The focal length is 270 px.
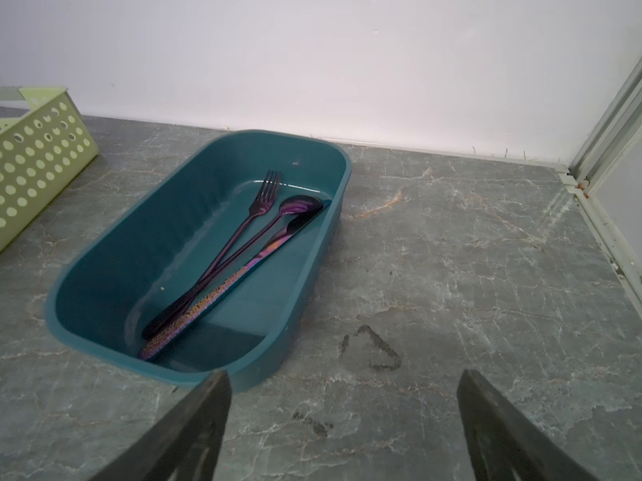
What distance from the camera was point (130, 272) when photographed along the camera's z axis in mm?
237

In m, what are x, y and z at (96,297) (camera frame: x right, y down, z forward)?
(-0.162, 0.038, 0.214)

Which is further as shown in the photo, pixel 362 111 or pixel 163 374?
pixel 362 111

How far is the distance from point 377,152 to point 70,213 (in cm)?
39.4

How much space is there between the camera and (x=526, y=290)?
23.9cm

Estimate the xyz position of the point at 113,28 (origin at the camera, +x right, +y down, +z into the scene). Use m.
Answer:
(-0.317, -0.308, 0.436)

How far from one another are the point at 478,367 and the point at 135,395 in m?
0.255

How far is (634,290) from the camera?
234 millimetres

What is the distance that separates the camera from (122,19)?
1.391 ft

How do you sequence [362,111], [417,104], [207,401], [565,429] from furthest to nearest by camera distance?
[362,111] → [417,104] → [565,429] → [207,401]

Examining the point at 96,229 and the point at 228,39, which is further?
the point at 228,39

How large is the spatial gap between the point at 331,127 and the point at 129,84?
14.30 inches

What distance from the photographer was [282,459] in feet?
0.586

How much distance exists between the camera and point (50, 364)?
9.08 inches

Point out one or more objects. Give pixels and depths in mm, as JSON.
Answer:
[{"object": "utensils", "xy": [246, 245], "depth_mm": 279}, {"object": "teal tub", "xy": [329, 153], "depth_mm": 298}]

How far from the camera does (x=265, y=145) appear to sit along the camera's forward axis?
0.323m

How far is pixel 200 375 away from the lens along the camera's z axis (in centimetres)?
14.9

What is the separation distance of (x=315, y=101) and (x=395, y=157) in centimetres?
15.6
